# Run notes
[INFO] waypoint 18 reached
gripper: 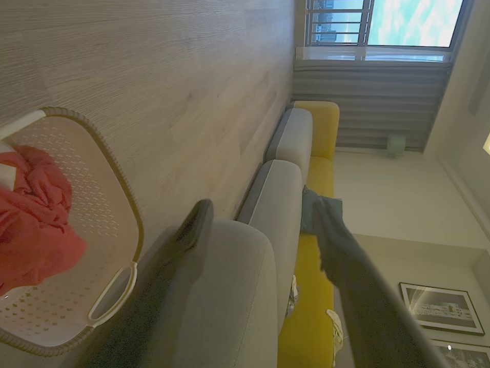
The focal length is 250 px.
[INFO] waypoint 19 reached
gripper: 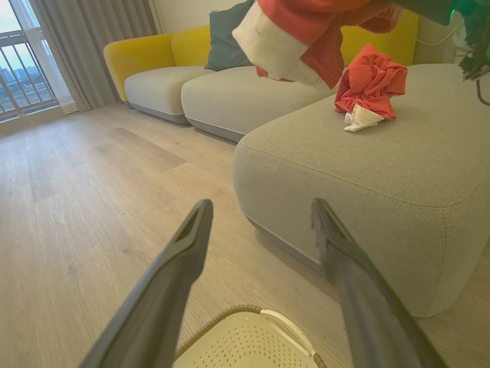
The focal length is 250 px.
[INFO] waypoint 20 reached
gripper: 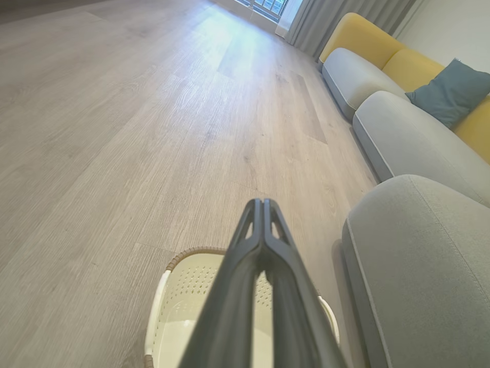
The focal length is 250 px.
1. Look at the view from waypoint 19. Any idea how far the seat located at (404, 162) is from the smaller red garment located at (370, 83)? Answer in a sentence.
From the seat located at (404, 162) to the smaller red garment located at (370, 83) it is 7.8 inches.
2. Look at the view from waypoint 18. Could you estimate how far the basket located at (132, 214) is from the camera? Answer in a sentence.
The range from the camera to the basket located at (132, 214) is 17.7 inches.
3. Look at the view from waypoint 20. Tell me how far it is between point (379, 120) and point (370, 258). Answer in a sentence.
From point (379, 120) to point (370, 258) it is 44.1 inches.
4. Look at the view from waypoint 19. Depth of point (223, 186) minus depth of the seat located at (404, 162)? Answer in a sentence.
From the camera, point (223, 186) is more distant than the seat located at (404, 162) by 29.0 inches.
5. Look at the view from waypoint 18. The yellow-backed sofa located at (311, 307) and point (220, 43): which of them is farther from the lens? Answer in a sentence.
Out of the yellow-backed sofa located at (311, 307) and point (220, 43), the one further from the camera is the yellow-backed sofa located at (311, 307).
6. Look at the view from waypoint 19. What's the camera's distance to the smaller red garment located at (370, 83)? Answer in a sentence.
The camera is separated from the smaller red garment located at (370, 83) by 19.4 inches.
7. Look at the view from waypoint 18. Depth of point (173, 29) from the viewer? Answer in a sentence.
The picture puts point (173, 29) at a depth of 29.2 inches.
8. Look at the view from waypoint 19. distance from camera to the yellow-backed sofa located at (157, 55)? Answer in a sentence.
The estimated depth of the yellow-backed sofa located at (157, 55) from the camera is 104.5 inches.
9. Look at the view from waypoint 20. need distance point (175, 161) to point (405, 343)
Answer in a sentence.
Point (405, 343) lies at a distance from point (175, 161) of about 28.9 inches.
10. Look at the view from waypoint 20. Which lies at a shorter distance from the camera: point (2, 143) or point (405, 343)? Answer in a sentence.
Looking at point (2, 143) and point (405, 343), the camera sits closer to point (405, 343).
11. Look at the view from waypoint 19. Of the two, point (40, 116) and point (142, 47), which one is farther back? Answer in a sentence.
Of point (40, 116) and point (142, 47), the one with the larger depth is point (40, 116).
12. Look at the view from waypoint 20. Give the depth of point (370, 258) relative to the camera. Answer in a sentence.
Point (370, 258) sits 23.6 inches from the camera.
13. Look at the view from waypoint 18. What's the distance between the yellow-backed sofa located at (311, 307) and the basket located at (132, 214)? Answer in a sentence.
As the crow flies, the yellow-backed sofa located at (311, 307) to the basket located at (132, 214) is 56.2 inches.
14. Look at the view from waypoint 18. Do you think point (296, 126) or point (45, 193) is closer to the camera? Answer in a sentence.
Between point (296, 126) and point (45, 193), the one more in the foreground is point (45, 193).
